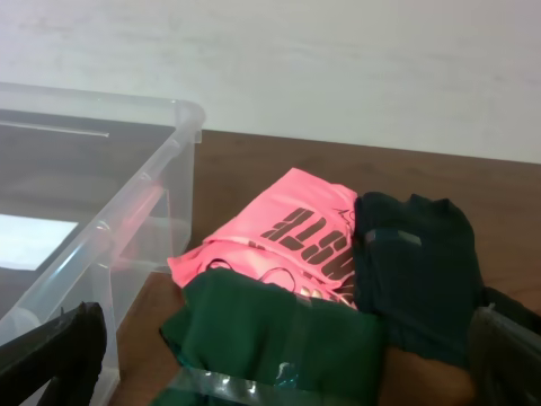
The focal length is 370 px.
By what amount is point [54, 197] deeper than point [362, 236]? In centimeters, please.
Approximately 8.0 cm

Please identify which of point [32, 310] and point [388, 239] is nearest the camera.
Point [32, 310]

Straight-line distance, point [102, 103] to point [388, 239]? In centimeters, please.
Approximately 30.5 cm

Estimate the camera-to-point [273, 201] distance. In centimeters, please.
Approximately 38.5 cm

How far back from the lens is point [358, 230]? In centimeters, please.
Approximately 35.6 cm

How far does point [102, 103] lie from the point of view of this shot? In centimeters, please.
Approximately 36.3 cm

